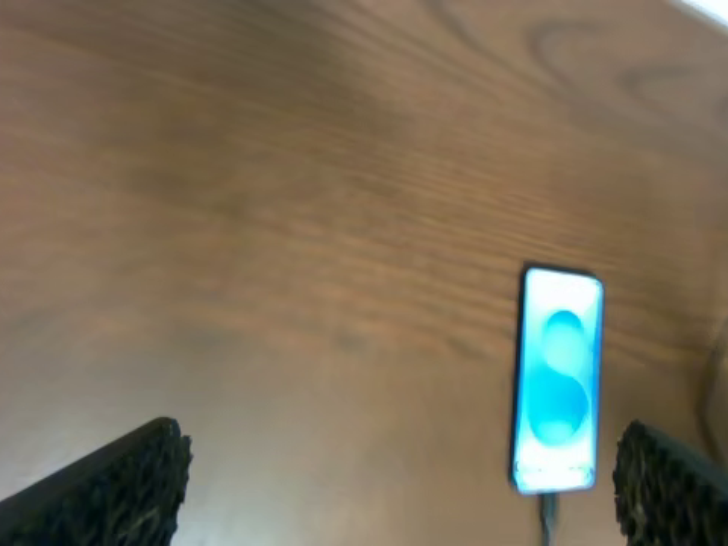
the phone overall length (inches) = 6.3
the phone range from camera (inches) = 14.3
